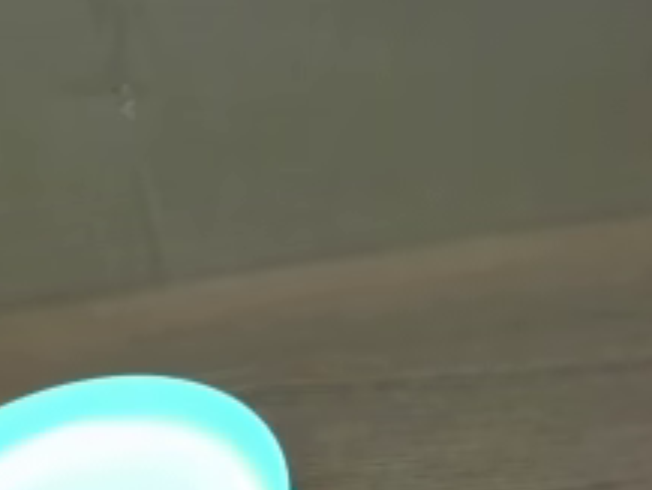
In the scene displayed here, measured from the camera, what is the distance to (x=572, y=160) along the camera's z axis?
0.615 m

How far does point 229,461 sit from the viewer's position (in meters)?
0.407

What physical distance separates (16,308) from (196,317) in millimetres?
146

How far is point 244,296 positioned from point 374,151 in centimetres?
11.9

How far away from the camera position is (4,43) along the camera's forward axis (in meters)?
0.598

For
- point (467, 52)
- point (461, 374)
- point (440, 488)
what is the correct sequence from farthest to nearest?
point (467, 52)
point (461, 374)
point (440, 488)

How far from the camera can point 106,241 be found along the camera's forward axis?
64.5cm

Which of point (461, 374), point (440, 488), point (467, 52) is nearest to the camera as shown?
point (440, 488)

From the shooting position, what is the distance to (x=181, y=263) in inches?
25.51

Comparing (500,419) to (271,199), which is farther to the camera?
(271,199)

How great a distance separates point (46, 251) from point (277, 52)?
8.10 inches

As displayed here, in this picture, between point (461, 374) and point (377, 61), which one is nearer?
point (461, 374)

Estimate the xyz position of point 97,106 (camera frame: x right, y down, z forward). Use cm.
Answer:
(-14.6, -8.7, 61.1)

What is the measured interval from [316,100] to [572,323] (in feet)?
0.667

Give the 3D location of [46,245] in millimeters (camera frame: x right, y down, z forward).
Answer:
(-191, 0, 647)

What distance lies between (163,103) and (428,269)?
19.1 cm

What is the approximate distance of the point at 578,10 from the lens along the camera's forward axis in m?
0.581

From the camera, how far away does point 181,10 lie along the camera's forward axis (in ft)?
1.932

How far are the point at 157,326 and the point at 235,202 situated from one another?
9.8cm

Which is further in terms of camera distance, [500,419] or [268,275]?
[268,275]

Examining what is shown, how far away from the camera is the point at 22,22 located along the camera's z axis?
59.4cm

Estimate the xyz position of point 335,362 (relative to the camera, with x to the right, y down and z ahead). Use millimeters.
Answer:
(3, 62, 515)

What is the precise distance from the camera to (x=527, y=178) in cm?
62.0
